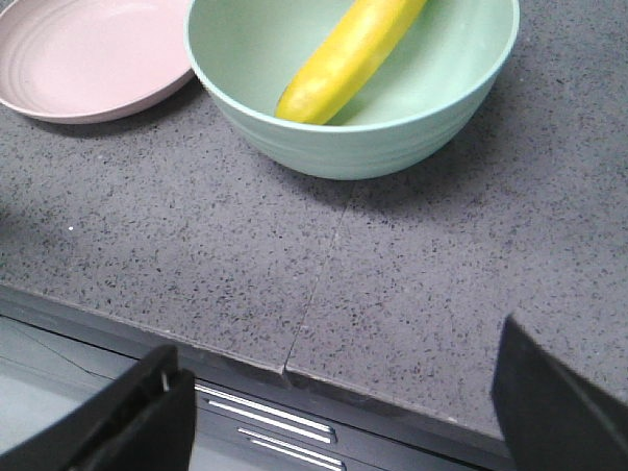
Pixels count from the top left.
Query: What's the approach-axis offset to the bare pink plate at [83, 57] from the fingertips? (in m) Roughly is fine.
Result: 0.36 m
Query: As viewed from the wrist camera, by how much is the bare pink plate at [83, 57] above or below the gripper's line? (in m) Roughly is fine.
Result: Up 0.06 m
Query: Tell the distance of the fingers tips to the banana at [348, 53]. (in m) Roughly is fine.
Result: 0.27 m
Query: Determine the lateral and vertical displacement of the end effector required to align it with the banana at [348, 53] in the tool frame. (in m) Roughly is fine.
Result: Right 0.01 m and up 0.07 m
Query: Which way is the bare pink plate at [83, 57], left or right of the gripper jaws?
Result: Left
